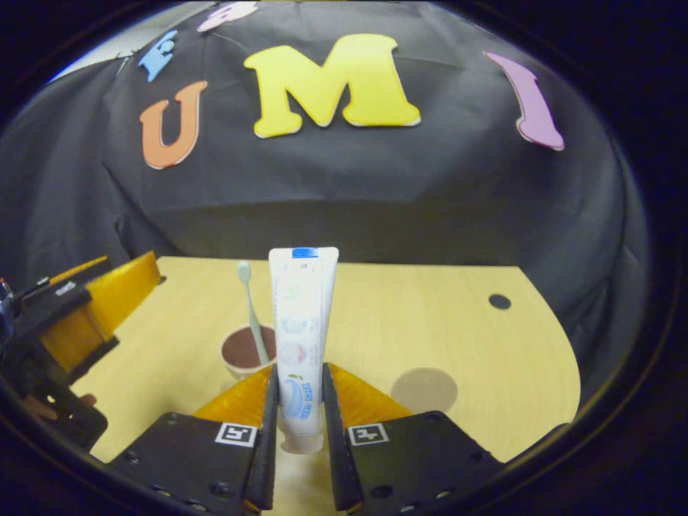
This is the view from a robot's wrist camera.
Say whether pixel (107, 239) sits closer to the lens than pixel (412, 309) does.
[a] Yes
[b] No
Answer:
[b]
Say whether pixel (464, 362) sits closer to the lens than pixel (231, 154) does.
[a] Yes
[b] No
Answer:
[a]
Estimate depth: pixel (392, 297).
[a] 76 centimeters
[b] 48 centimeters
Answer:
[b]
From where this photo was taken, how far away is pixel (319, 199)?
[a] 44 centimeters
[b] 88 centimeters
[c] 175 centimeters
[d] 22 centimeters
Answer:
[a]
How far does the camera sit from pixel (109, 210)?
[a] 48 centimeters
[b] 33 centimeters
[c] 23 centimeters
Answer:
[a]
